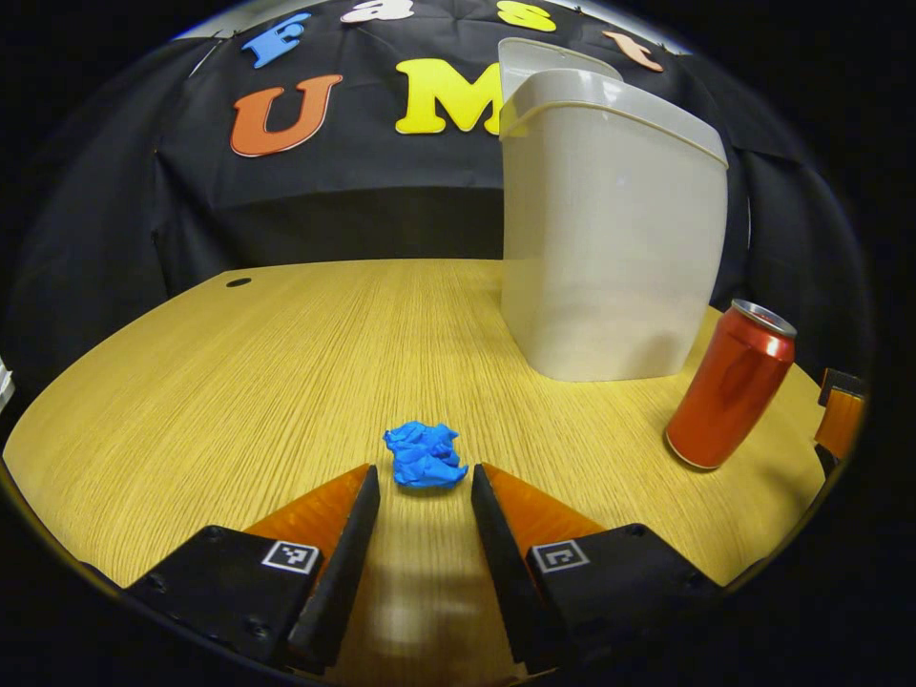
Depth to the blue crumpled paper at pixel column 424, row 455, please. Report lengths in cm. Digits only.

13.4

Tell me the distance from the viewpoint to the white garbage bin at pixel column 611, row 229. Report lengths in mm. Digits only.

159

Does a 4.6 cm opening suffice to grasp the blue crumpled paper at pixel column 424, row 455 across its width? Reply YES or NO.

YES

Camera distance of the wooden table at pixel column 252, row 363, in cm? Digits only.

24.2

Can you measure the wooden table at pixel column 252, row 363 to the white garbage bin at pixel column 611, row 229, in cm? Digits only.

30.8

